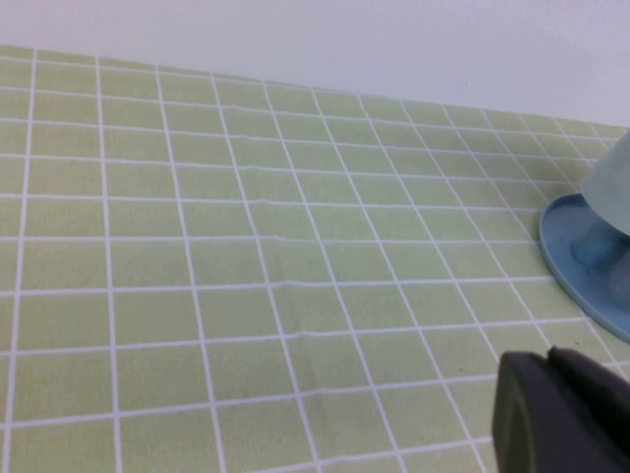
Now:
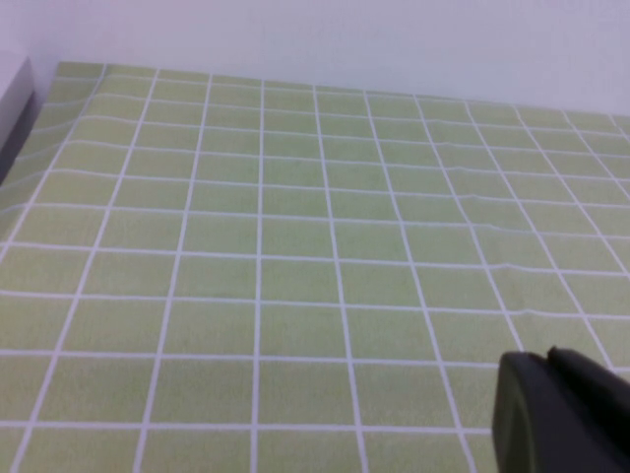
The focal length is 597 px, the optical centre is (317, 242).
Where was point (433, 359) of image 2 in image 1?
[205, 400]
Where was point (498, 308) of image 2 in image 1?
[276, 333]
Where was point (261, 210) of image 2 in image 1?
[23, 230]
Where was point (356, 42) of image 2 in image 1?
[143, 16]
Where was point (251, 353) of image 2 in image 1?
[1, 420]
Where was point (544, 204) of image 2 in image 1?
[331, 207]
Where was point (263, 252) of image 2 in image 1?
[22, 287]
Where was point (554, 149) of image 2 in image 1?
[347, 141]
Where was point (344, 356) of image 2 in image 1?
[109, 410]
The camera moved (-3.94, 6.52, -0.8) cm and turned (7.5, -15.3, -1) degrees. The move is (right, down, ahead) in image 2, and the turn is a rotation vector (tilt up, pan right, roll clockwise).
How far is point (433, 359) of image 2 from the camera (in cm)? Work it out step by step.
Same point in image 1: (205, 400)
Lens distortion: small
With the camera's turn undone = (205, 400) rotated by (-7.5, 15.3, 1) degrees = (361, 484)
Disparity in y = 484 - 359 = 125 px
Pixels from centre = 484 - 242 = 242 px
Depth = (focal length * move down - pixels from centre * move ahead) / disparity = (597 * 6.52 - 242 * (-0.8)) / 125 = (3892.44 - (-193.6)) / 125 = 4086.04 / 125 = 32.7 cm
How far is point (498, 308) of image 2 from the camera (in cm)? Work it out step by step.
Same point in image 1: (276, 333)
Lens distortion: small
With the camera's turn undone = (276, 333) rotated by (-7.5, 15.3, 1) degrees = (436, 419)
Disparity in y = 419 - 308 = 111 px
Pixels from centre = 419 - 242 = 177 px
Depth = (focal length * move down - pixels from centre * move ahead) / disparity = (597 * 6.52 - 177 * (-0.8)) / 111 = (3892.44 - (-141.6)) / 111 = 4034.04 / 111 = 36.3 cm
